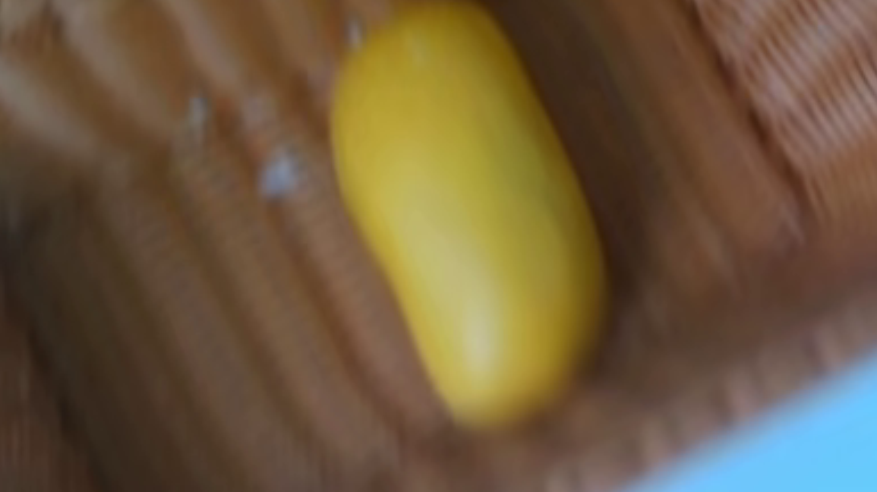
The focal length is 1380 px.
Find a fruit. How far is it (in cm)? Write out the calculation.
Pixel: (465, 208)
Opposite edges: (383, 27), (560, 396)
Span in pixels = √((560 - 383)² + (396 - 27)²) = 409 px
True span ≈ 11.9 cm
Distance = focal length · true span / span in pixels = 1380 · 11.9 / 409 = 40.2 cm
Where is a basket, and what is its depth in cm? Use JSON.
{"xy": [818, 48], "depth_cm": 39.3}
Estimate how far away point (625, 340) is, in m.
0.412
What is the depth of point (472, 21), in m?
0.407
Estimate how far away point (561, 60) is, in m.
0.436
